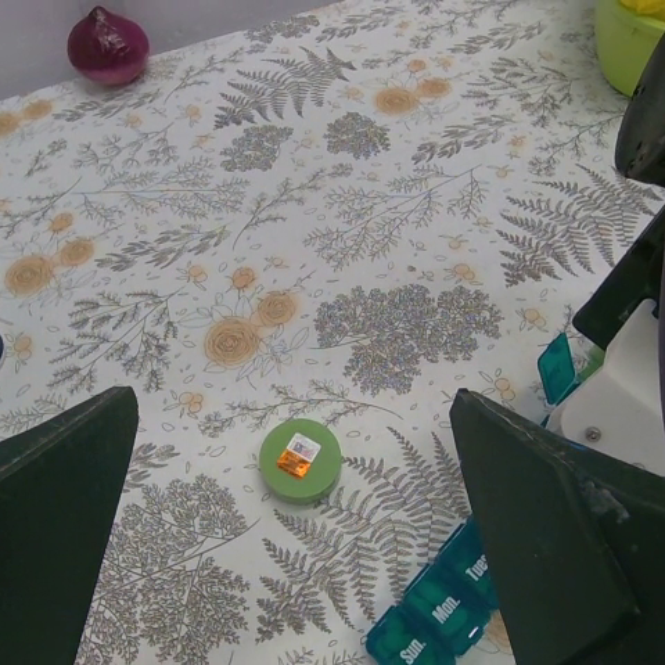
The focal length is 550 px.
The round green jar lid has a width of 49 mm.
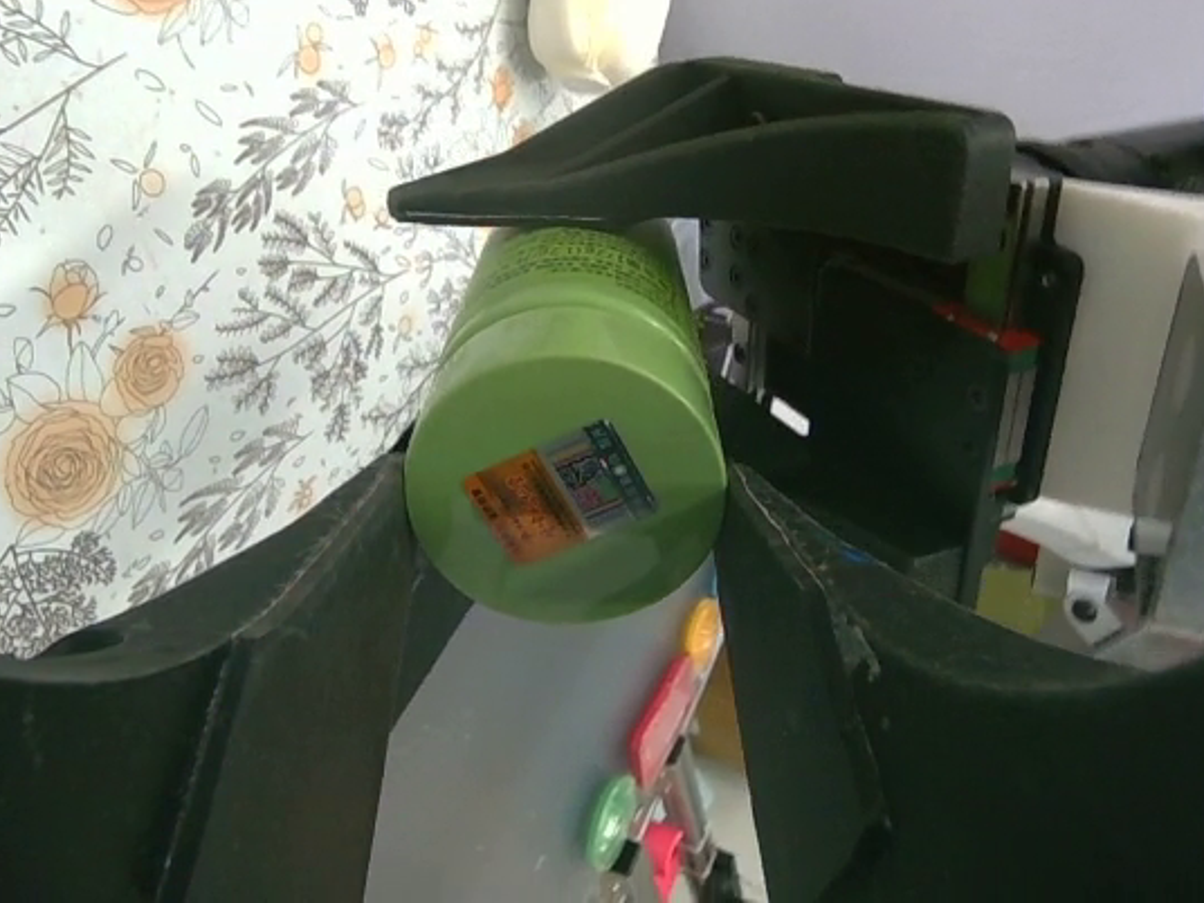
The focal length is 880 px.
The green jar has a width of 44 mm.
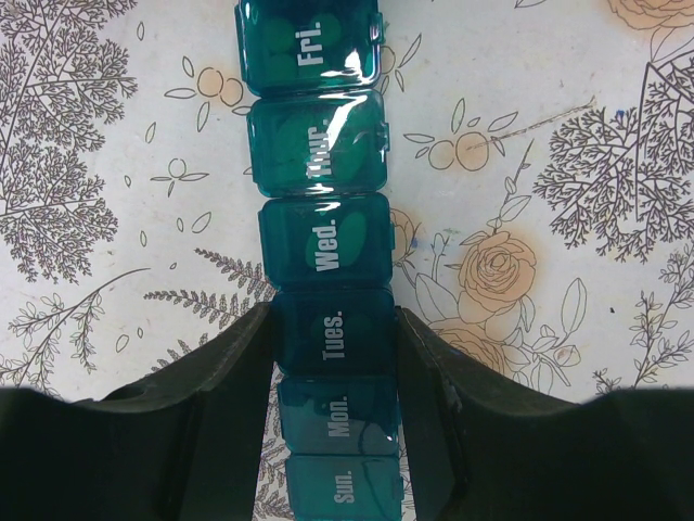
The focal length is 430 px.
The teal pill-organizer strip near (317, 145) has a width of 27 mm.
